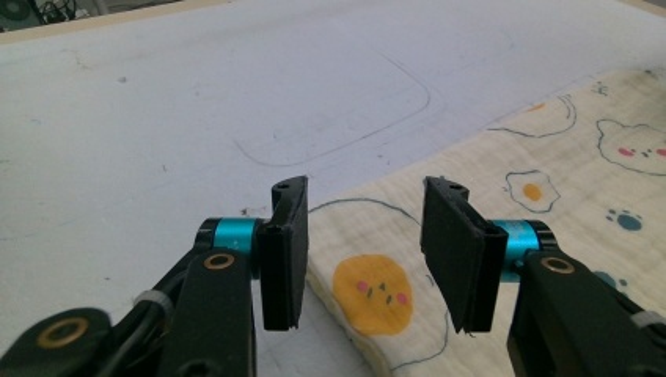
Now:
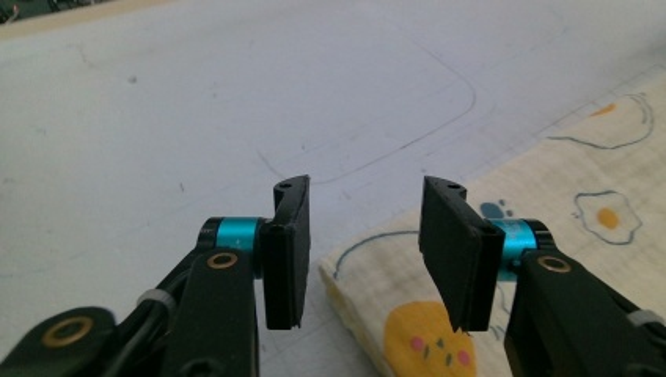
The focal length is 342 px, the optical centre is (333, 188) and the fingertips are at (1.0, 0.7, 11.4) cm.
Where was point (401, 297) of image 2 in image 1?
[351, 251]
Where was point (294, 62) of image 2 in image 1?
[271, 66]
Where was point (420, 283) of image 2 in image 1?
[368, 240]
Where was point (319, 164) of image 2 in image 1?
[288, 150]
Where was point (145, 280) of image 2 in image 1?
[127, 243]
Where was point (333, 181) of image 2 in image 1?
[300, 164]
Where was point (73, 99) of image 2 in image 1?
[66, 95]
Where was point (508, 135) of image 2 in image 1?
[455, 129]
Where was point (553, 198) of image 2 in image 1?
[487, 175]
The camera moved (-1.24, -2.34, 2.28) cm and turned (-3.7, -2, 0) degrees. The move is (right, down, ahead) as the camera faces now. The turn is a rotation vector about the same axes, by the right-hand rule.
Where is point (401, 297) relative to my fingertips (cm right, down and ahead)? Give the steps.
In image 1: (351, 251)
Lens distortion: small
With the camera's turn undone = (351, 251) rotated by (3.7, 2, 0) degrees = (363, 229)
Shift in y = 229 - 297 = -68 px
Pixels from centre = 229 - 188 = 41 px
Depth = (focal length * move down - pixels from centre * move ahead) / shift = (342 * (-2.34) - 41 * 2.28) / (-68) = (-800.28 - 93.48) / (-68) = -893.76 / (-68) = 13.1 cm
Right of the camera = (x - centre x) * depth / focal length = (401 - 333) * 13.1 / 342 = 2.6 cm
Down from the camera = (y - centre y) * depth / focal length = (297 - 188) * 13.1 / 342 = 4.2 cm
From the fingertips = (right, down, depth) - fingertips = (2.6, 4.2, 13.1) - (1.0, 0.7, 11.4) = (1.6, 3.5, 1.7) cm
Between the fingers? no
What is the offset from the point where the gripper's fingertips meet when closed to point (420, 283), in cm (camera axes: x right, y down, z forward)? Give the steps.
In image 1: (368, 240)
Lens distortion: small
With the camera's turn undone = (368, 240) rotated by (3.7, 2, 0) degrees = (380, 218)
Shift in y = 218 - 283 = -65 px
Pixels from centre = 218 - 188 = 30 px
Depth = (focal length * move down - pixels from centre * move ahead) / shift = (342 * (-2.34) - 30 * 2.28) / (-65) = (-800.28 - 68.4) / (-65) = -868.68 / (-65) = 13.4 cm
Right of the camera = (x - centre x) * depth / focal length = (420 - 333) * 13.4 / 342 = 3.4 cm
Down from the camera = (y - centre y) * depth / focal length = (283 - 188) * 13.4 / 342 = 3.7 cm
From the fingertips = (right, down, depth) - fingertips = (3.4, 3.7, 13.4) - (1.0, 0.7, 11.4) = (2.4, 3.0, 2.0) cm
Between the fingers? no
